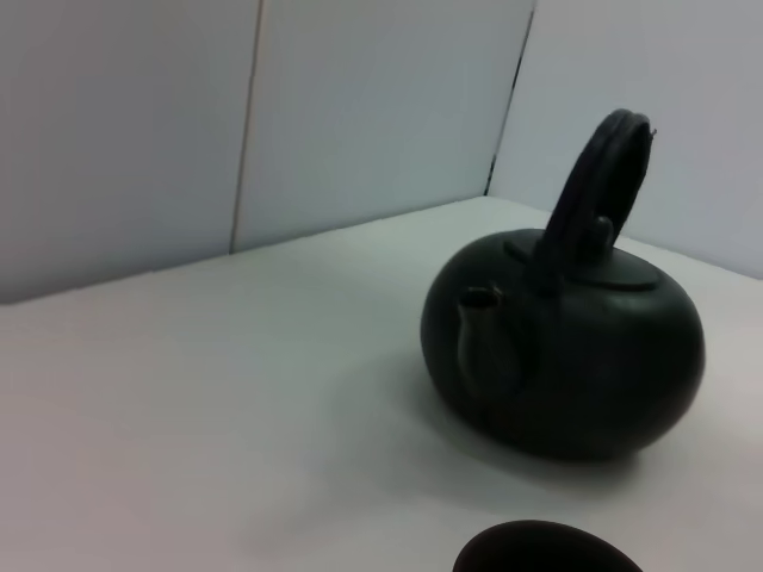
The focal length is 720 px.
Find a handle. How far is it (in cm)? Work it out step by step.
Position in the image: (608, 173)
Edges: (552, 293), (637, 115)
Apparent size = √((637 - 552)² + (293 - 115)²) = 197 px
True size ≈ 8.8 cm
Distance from the camera = focal length · true size / apparent size = 720 · 8.8 / 197 = 32.2 cm
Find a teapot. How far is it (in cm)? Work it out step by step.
Position in the image: (563, 344)
Edges: (519, 230), (684, 412)
Apparent size = √((684 - 519)² + (412 - 230)²) = 246 px
True size ≈ 10.9 cm
Distance from the camera = focal length · true size / apparent size = 720 · 10.9 / 246 = 31.9 cm
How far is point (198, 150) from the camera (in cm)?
44.4
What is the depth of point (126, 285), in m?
0.422
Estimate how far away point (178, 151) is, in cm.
43.1
